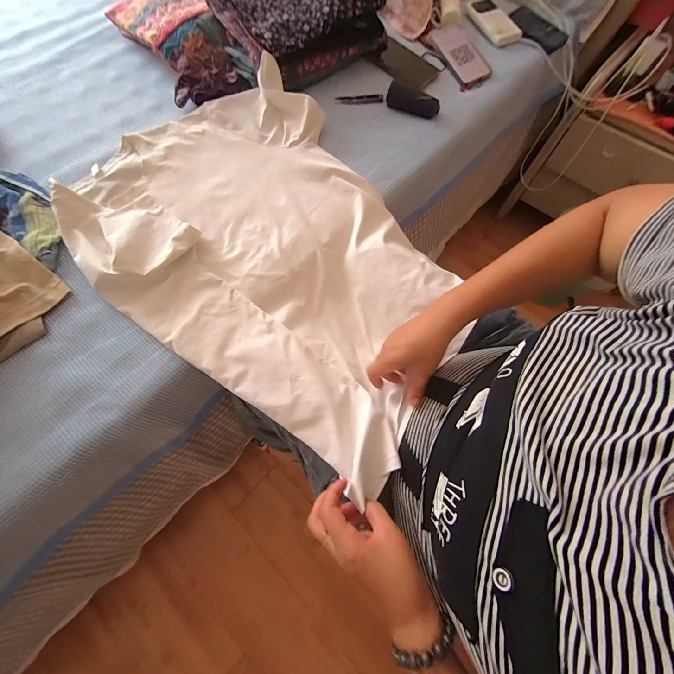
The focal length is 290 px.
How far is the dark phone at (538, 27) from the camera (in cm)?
67.9
